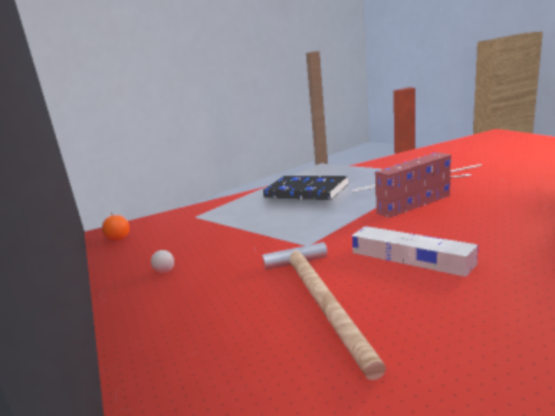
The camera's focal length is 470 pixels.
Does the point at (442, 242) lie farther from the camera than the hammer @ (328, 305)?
Yes.

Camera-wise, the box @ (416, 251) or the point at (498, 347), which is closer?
The point at (498, 347).

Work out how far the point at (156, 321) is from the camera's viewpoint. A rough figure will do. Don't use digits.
Sixty-nine centimetres.

